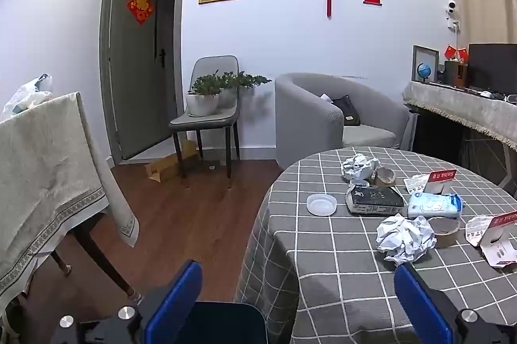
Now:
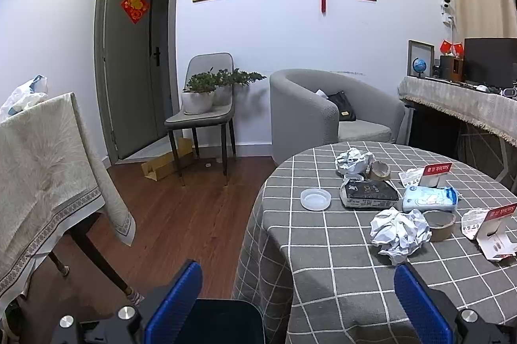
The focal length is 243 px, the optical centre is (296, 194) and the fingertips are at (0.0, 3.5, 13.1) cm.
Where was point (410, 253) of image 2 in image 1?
[415, 259]
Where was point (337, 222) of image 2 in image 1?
[343, 227]
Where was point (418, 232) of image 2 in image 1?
[423, 239]
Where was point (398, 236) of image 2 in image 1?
[404, 243]
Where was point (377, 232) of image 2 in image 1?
[383, 238]
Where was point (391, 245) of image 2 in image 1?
[397, 251]
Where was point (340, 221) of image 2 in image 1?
[346, 227]
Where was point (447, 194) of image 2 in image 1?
[451, 201]
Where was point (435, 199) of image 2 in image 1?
[440, 206]
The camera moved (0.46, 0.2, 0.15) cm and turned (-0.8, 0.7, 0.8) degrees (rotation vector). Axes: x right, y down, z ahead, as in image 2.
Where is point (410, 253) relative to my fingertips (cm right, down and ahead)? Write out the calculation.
In image 1: (415, 259)
Lens distortion: too large to triangulate
Depth by eye ≈ 22.8 cm
Right of the camera ≈ 11.8 cm
Down from the camera ≈ 6.1 cm
Offset = (right, down, depth) − fingertips = (11.8, 6.1, 22.8) − (0.0, 3.5, 13.1) = (11.8, 2.6, 9.7) cm
Between the fingers? no
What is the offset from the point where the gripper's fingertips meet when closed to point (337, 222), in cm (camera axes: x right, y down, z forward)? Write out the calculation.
In image 1: (343, 227)
Lens distortion: small
Corrected for the turn = (343, 227) rotated by (0.8, -0.7, -0.8) degrees = (340, 223)
Disparity in x = 340 − 337 = 3 px, too small to triangulate
Depth by eye ≈ 28.7 cm
Right of the camera = (x − centre x) × depth / focal length = (337 − 296) × 28.7 / 243 = 4.8 cm
Down from the camera = (y − centre y) × depth / focal length = (222 − 194) × 28.7 / 243 = 3.3 cm
Offset = (right, down, depth) − fingertips = (4.8, 3.3, 28.7) − (0.0, 3.5, 13.1) = (4.8, -0.2, 15.6) cm
Between the fingers? no
